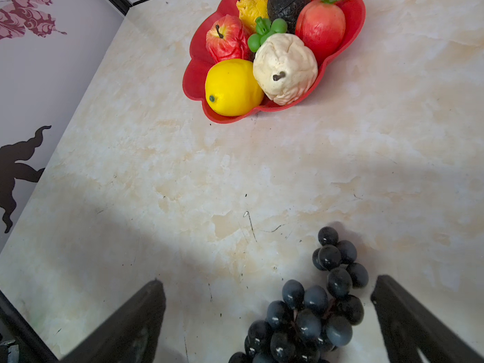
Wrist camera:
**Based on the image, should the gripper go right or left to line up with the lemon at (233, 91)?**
left

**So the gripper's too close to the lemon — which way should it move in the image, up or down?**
down

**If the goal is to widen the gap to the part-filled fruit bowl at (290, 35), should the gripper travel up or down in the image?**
down

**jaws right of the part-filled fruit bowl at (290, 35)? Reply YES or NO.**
NO

